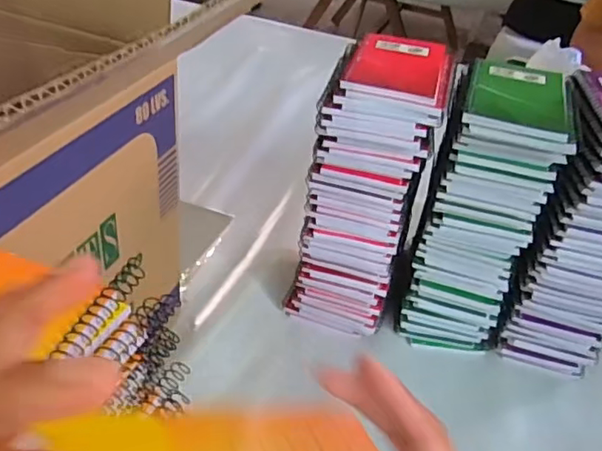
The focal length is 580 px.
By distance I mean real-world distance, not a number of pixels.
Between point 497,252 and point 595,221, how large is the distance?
8.6 centimetres

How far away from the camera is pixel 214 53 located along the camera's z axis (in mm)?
1238

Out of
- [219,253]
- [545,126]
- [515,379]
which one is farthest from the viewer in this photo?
[219,253]

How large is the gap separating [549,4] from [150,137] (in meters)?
2.05

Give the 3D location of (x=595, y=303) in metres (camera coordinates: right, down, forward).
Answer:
(0.285, 0.075, 0.561)

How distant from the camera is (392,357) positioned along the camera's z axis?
0.61 meters

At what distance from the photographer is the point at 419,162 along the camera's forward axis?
519 mm

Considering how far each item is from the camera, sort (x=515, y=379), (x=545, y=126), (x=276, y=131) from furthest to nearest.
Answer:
(x=276, y=131)
(x=515, y=379)
(x=545, y=126)

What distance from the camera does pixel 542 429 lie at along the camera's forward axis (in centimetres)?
55.3

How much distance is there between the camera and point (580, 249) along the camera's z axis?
52.5cm

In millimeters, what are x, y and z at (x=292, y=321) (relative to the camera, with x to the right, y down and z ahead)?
(-9, 107, 646)

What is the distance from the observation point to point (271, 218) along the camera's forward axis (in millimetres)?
761

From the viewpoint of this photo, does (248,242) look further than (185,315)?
Yes

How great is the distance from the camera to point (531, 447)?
1.760ft

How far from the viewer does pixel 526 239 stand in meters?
0.53

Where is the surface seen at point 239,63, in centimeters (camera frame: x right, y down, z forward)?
(-12.8, -33.8, 122.0)

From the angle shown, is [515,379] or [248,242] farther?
[248,242]

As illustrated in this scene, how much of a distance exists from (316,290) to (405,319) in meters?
0.10

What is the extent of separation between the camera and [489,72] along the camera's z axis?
54.0 centimetres

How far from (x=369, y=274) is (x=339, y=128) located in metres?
0.16

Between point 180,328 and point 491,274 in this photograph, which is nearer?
point 491,274

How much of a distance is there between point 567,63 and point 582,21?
394 mm

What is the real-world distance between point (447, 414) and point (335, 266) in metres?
0.18
